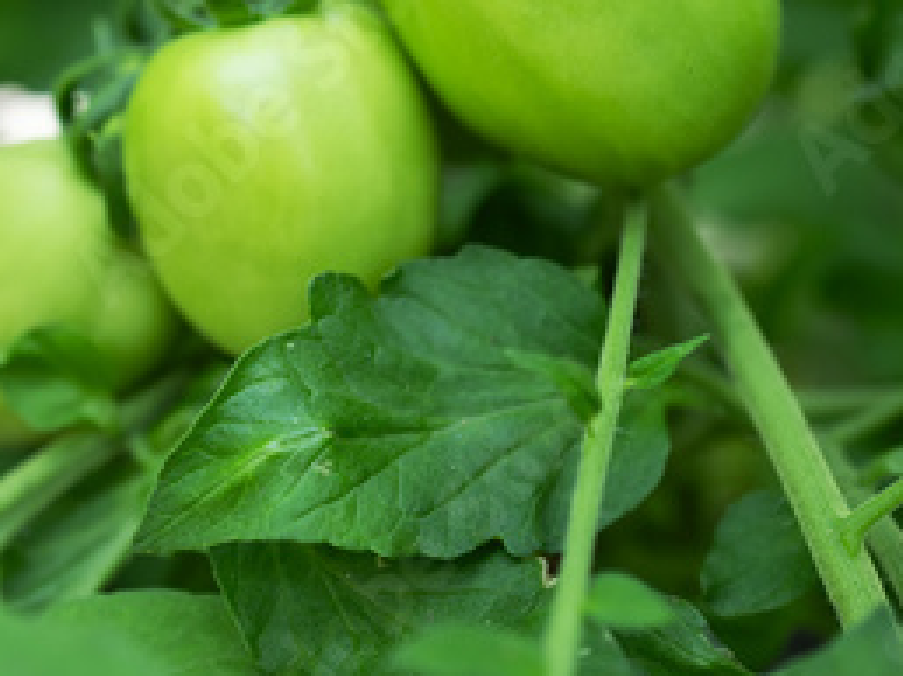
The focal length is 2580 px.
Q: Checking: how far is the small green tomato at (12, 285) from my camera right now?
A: 37.1 centimeters
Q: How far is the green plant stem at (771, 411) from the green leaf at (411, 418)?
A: 4.7 centimeters
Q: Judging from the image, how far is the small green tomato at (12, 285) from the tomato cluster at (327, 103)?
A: 5.9 centimeters
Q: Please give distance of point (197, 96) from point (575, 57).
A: 5.0 centimeters
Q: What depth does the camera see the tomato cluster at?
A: 34.3 centimeters
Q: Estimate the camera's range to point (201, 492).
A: 31.7 centimeters
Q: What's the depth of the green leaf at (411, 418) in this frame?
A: 33.0 centimeters
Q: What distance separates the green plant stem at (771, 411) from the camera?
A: 33.2 centimeters
